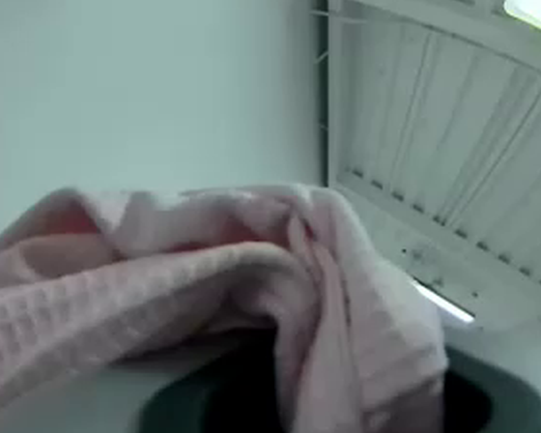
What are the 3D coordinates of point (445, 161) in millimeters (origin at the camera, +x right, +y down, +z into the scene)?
(1381, -419, 2025)

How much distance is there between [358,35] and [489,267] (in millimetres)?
2451

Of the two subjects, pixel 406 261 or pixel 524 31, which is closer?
pixel 524 31

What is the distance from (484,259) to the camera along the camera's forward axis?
2.393 metres

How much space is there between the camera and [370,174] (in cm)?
285.1

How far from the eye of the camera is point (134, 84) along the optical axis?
45.45 inches

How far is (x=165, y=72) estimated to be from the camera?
48.18 inches

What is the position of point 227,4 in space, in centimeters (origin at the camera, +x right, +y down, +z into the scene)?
(-24.5, -100.7, 120.6)

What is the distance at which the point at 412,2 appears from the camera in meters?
1.135

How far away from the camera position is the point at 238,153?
1.944m

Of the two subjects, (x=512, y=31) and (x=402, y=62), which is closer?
(x=512, y=31)

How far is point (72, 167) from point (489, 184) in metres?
2.613

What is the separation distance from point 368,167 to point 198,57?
80.04 inches

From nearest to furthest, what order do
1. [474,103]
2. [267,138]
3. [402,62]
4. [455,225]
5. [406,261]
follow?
[474,103], [402,62], [267,138], [455,225], [406,261]

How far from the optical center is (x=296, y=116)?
2.199m

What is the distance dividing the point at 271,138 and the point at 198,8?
1.103m

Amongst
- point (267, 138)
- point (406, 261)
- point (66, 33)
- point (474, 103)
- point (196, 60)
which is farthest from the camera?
point (406, 261)

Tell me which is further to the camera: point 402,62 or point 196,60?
point 402,62

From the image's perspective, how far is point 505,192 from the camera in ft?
5.853

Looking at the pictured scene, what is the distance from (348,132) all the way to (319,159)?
1.564 ft

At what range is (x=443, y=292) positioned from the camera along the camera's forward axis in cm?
337.9

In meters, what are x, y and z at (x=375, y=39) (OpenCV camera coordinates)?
(0.682, -1.191, 1.655)

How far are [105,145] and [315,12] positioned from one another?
146.1 cm
